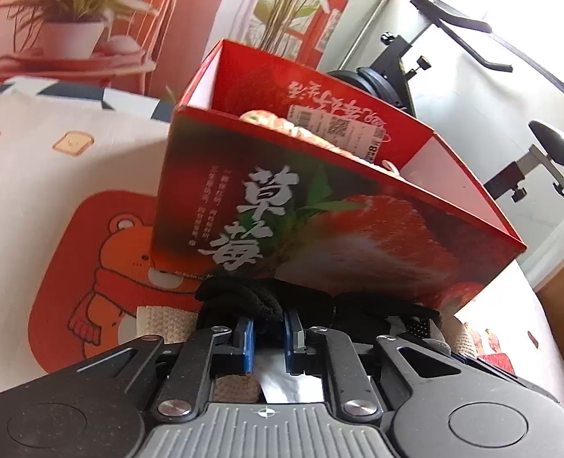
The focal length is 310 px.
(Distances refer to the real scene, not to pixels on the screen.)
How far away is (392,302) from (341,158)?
0.13 meters

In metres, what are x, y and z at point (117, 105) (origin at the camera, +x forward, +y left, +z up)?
(0.369, 0.224, 0.173)

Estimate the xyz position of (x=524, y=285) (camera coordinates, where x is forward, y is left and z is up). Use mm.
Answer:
(483, -484, -106)

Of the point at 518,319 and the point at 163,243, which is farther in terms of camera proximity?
the point at 518,319

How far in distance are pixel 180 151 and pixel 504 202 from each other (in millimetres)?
1221

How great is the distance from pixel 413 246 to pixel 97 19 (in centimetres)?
69.9

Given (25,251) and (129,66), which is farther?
(129,66)

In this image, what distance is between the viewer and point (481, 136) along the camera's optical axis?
39.73 inches

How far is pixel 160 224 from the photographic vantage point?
0.18 meters

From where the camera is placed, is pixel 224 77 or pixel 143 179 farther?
pixel 224 77

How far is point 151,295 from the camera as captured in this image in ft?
0.66

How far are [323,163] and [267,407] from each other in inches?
5.08

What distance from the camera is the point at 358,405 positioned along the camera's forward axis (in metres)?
0.06

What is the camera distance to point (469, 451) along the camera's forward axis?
0.04 m

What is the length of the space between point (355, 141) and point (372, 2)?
1.27 m

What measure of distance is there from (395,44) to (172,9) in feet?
2.53

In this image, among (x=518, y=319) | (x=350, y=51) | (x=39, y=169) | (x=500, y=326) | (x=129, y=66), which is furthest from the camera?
(x=350, y=51)

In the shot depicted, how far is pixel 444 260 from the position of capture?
0.22 metres

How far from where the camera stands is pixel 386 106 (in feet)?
1.20

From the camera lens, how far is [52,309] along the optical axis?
0.16 m

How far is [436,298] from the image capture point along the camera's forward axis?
0.861 feet

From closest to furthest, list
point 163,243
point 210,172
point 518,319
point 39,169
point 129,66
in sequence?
point 210,172, point 163,243, point 39,169, point 518,319, point 129,66

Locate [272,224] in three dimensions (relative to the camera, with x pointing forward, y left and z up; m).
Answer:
(0.190, 0.005, 0.003)
